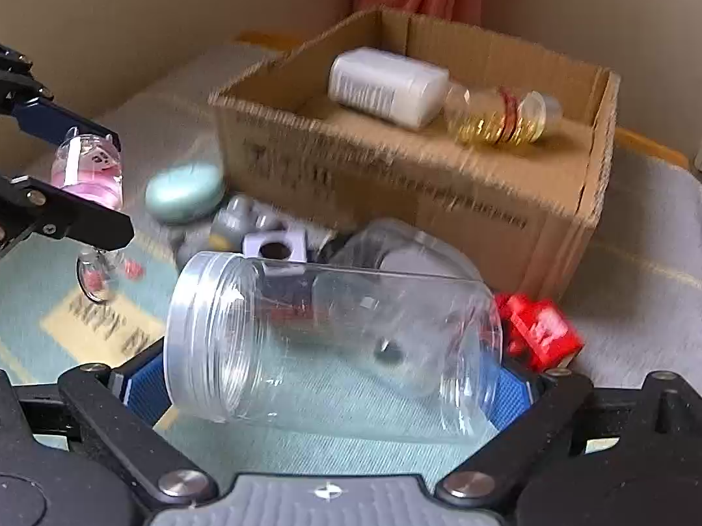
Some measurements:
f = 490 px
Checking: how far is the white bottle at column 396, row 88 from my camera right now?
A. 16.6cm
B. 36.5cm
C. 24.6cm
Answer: B
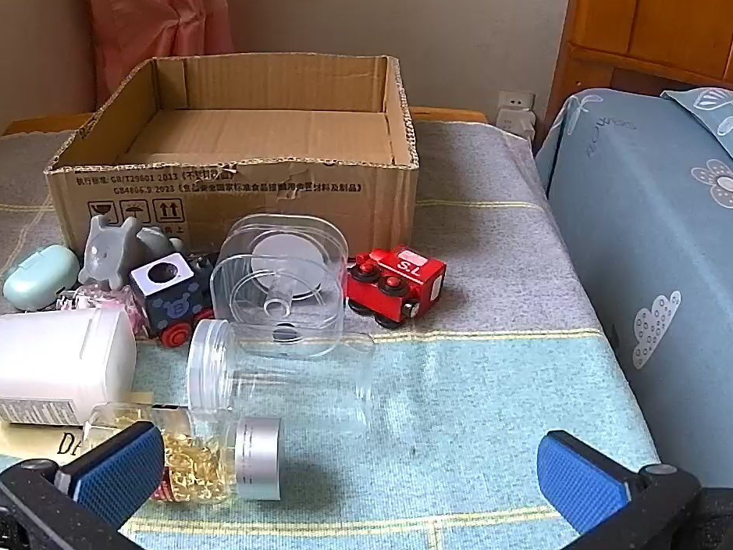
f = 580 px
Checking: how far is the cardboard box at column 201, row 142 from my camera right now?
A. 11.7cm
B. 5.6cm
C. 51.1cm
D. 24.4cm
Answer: C
